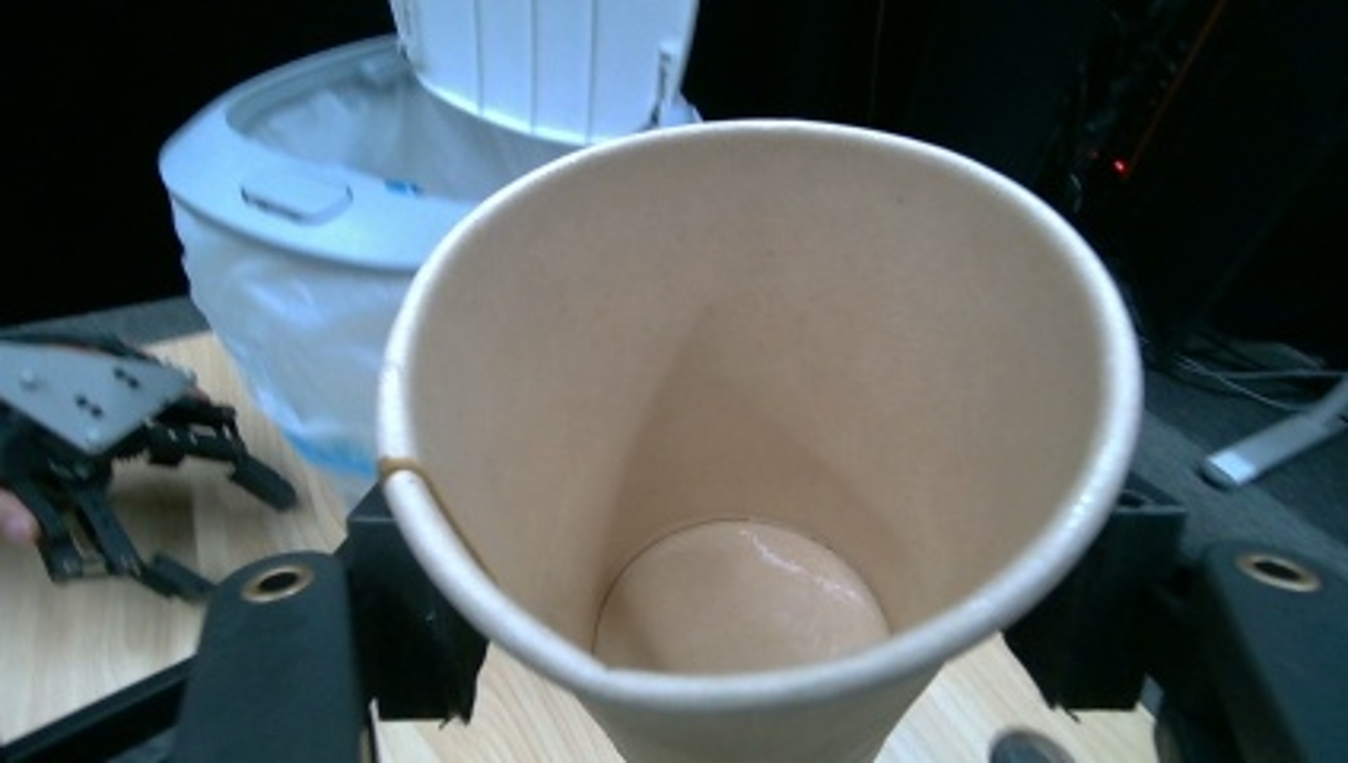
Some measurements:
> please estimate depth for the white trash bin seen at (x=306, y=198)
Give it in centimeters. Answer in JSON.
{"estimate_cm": 23}
